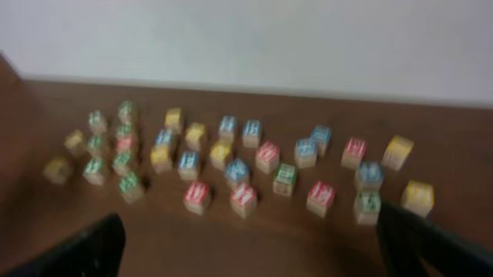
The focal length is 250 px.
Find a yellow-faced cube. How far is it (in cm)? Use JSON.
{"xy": [221, 152], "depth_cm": 45.0}
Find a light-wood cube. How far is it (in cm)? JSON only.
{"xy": [418, 200], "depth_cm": 34.0}
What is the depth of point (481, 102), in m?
0.501
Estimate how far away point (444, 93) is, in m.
0.508
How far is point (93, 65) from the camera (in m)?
0.736
